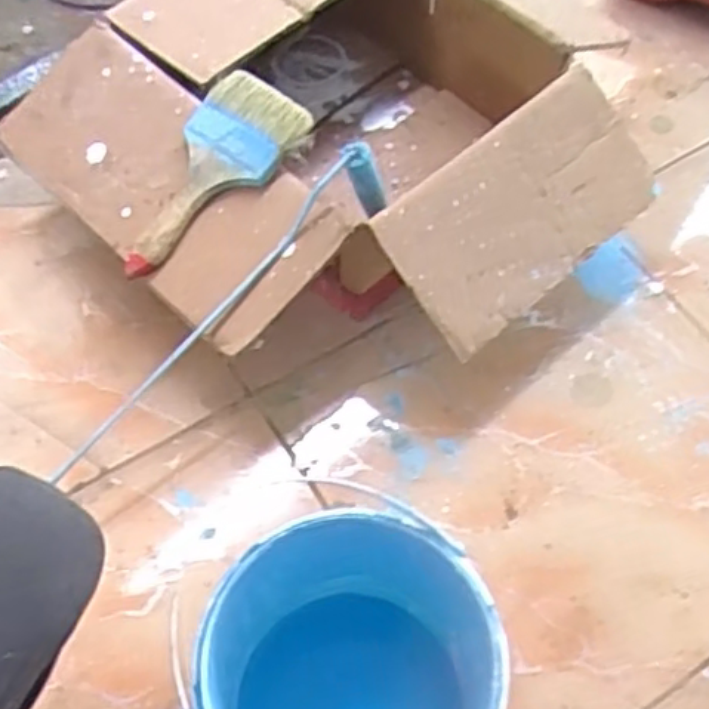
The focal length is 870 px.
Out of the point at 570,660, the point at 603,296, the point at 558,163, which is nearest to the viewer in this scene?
the point at 570,660

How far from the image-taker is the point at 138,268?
73.0 cm

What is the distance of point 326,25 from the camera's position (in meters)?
0.941

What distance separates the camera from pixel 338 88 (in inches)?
37.75

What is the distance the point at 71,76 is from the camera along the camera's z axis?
2.683 feet

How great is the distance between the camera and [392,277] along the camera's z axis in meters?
0.813

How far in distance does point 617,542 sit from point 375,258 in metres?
0.315

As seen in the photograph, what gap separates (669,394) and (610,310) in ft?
0.332

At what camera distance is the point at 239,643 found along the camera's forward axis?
0.602 meters

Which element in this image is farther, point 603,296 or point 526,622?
point 603,296

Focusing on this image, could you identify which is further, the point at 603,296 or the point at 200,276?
the point at 603,296

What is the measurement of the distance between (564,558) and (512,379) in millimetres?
168

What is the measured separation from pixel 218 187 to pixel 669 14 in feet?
2.166

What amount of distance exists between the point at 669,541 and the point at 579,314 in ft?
0.750

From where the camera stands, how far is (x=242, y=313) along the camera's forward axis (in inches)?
27.96

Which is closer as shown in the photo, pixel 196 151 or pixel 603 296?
pixel 196 151

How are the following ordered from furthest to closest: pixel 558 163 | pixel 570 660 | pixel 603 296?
pixel 603 296
pixel 558 163
pixel 570 660

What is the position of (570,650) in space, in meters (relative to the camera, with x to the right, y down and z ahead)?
(0.171, 0.234, 0.695)

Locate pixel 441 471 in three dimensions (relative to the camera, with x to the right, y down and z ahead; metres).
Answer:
(0.077, 0.103, 0.774)

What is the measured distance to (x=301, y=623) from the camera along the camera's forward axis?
721 mm

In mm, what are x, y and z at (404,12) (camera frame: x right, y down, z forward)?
(52, -354, 897)

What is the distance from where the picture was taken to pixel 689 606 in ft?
2.329

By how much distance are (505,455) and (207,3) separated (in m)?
0.500
